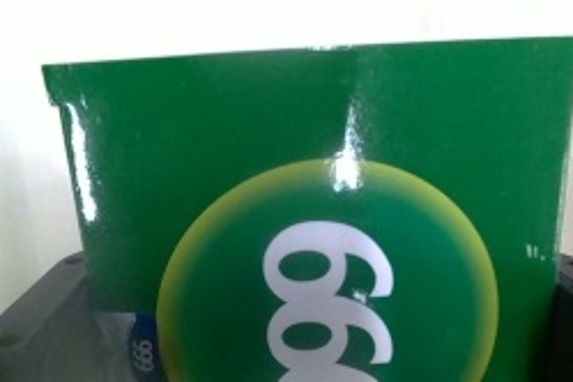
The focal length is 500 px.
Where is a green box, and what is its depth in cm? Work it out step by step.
Position in the image: (314, 196)
Edge pixels: (92, 294), (554, 276)
Apparent size = √((554 − 92)² + (294 − 276)²) = 462 px
Actual size ≈ 7.2 cm
Depth = focal length × actual size ÷ apparent size = 500 × 7.2 ÷ 462 = 7.8 cm
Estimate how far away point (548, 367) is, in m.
0.08
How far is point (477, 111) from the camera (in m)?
0.07
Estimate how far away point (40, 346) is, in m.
0.07
